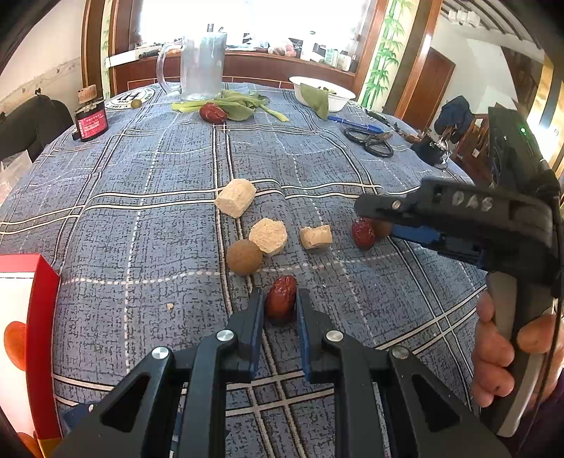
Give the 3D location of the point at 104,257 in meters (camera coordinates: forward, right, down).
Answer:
(0.120, -0.128, 0.014)

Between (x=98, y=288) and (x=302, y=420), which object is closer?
(x=302, y=420)

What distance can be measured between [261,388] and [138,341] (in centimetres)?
7.4

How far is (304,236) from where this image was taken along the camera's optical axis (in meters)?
0.153

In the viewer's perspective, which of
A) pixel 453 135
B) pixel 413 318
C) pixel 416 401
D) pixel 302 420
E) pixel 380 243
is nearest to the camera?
pixel 416 401

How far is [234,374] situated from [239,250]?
3.02 inches

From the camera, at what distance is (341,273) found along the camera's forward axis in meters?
0.151

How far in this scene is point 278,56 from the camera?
635mm

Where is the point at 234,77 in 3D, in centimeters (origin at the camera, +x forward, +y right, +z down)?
(69.5, -18.6, -65.6)

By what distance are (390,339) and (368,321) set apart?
2.2cm

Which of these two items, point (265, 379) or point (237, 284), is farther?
point (237, 284)

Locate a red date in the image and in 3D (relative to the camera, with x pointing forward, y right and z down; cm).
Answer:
[281,298], at (11.6, 0.1, 3.3)

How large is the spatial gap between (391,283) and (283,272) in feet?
0.284

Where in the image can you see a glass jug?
[197, 67]

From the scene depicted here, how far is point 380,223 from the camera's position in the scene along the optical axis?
167 mm

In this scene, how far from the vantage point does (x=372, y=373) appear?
0.199 ft

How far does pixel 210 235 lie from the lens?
0.151 meters

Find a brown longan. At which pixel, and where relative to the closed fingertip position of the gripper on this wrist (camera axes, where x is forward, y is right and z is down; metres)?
(244, 257), offset (-0.003, -0.021, -0.023)

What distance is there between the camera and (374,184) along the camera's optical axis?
22.8cm

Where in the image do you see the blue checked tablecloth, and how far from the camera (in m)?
[141,183], 0.173 m

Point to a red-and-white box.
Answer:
(29, 335)

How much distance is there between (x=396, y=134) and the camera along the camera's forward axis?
0.413 metres
